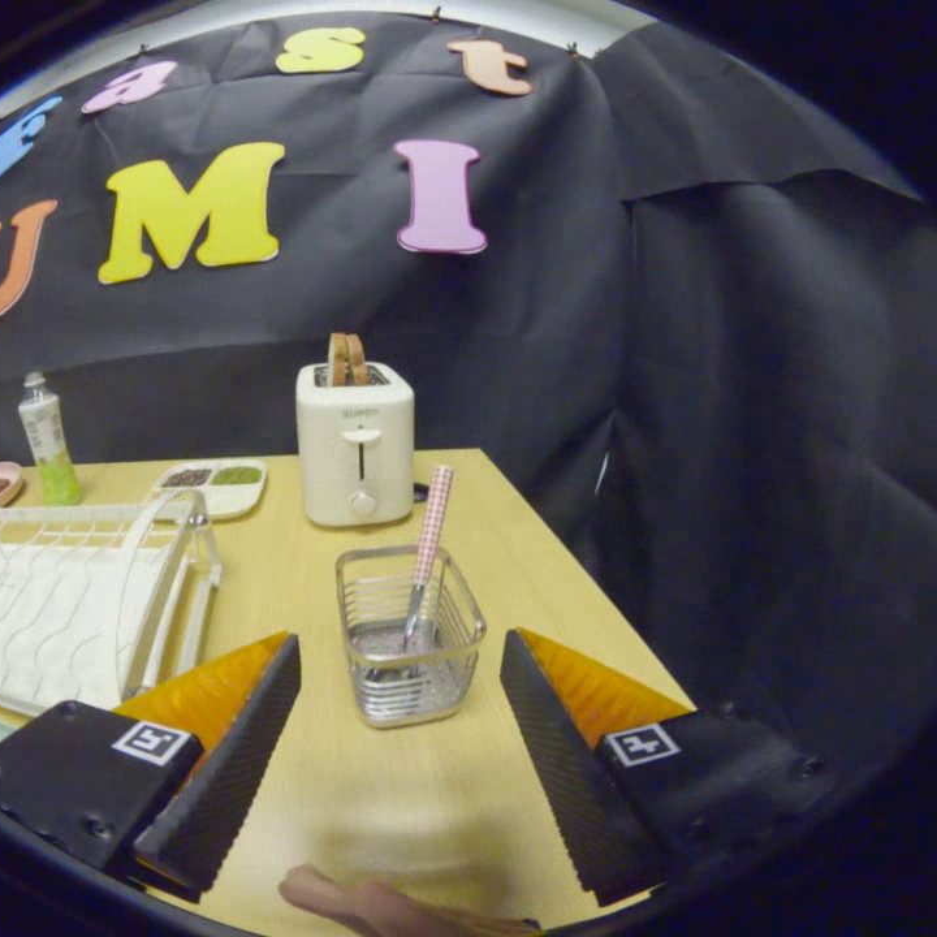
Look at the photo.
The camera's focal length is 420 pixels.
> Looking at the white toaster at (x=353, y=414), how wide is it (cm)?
Around 11.9 cm
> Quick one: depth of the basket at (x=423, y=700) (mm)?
Around 230 mm
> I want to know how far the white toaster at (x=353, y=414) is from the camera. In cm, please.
Around 40.8 cm
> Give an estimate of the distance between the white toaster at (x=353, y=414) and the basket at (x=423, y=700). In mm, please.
Around 301 mm
